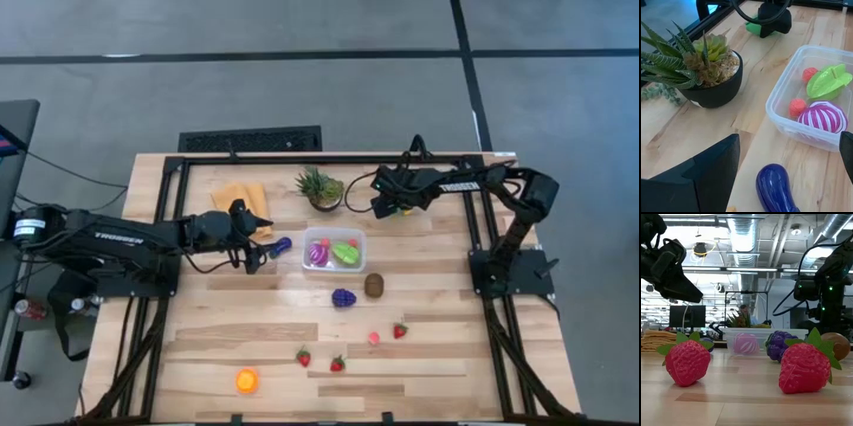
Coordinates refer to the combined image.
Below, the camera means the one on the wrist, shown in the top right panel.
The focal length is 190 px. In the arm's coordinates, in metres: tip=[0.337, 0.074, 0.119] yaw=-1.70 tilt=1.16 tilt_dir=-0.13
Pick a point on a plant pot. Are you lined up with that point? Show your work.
Plant pot: at (713, 88)
Where the gripper would land, going straight down: (781, 205)
Offset right in the picture: about -0.084 m
Offset up in the picture: about 0.128 m
Picture right, in the arm's axes = (cos(yaw), sin(yaw)) = (cos(-1.70), sin(-1.70)) = (-0.129, -0.992)
Picture up, in the arm's axes = (-sin(yaw), cos(yaw)) = (0.992, -0.129)
Move = offset right * picture right + offset up * picture up = -0.084 * (-0.129, -0.992) + 0.128 * (0.992, -0.129) = (0.138, 0.067) m
New position = tip + move = (0.337, 0.074) + (0.138, 0.067) = (0.475, 0.141) m
Length of the move = sqrt(0.138^2 + 0.067^2) = 0.153 m
Lined up (within 0.02 m)? 0.153 >= 0.02, so no
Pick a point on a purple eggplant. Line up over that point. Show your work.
Purple eggplant: at (775, 188)
Where the gripper would land, going straight down: (781, 205)
Offset right in the picture: about -0.005 m
Offset up in the picture: about 0.013 m
Picture right, in the arm's axes = (cos(yaw), sin(yaw)) = (cos(-1.70), sin(-1.70)) = (-0.129, -0.992)
Picture up, in the arm's axes = (-sin(yaw), cos(yaw)) = (0.992, -0.129)
Move = offset right * picture right + offset up * picture up = -0.005 * (-0.129, -0.992) + 0.013 * (0.992, -0.129) = (0.014, 0.003) m
New position = tip + move = (0.337, 0.074) + (0.014, 0.003) = (0.351, 0.077) m
Length of the move = sqrt(0.014^2 + 0.003^2) = 0.014 m
Lined up before moving (within 0.02 m)? 0.014 < 0.02, so yes
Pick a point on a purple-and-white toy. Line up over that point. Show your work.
Purple-and-white toy: at (822, 116)
Where the gripper would land, going straight down: (781, 205)
Offset right in the picture: about 0.051 m
Offset up in the picture: about 0.090 m
Picture right, in the arm's axes = (cos(yaw), sin(yaw)) = (cos(-1.70), sin(-1.70)) = (-0.129, -0.992)
Picture up, in the arm's axes = (-sin(yaw), cos(yaw)) = (0.992, -0.129)
Move = offset right * picture right + offset up * picture up = 0.051 * (-0.129, -0.992) + 0.090 * (0.992, -0.129) = (0.083, -0.062) m
New position = tip + move = (0.337, 0.074) + (0.083, -0.062) = (0.420, 0.012) m
Length of the move = sqrt(0.083^2 + (-0.062)^2) = 0.104 m
Lined up before moving (within 0.02 m)? 0.104 >= 0.02, so no
